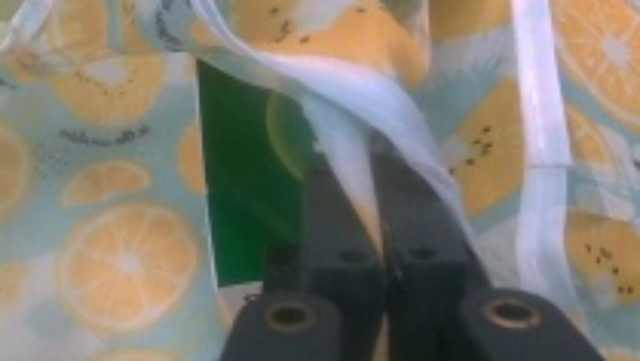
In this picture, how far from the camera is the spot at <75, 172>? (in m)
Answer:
0.247 metres
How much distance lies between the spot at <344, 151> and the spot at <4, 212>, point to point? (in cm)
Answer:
18.0 centimetres
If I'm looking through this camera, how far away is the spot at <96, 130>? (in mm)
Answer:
254 millimetres
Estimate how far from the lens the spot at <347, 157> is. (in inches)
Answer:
4.1 inches
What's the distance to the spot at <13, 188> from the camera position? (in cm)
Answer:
24.2 centimetres
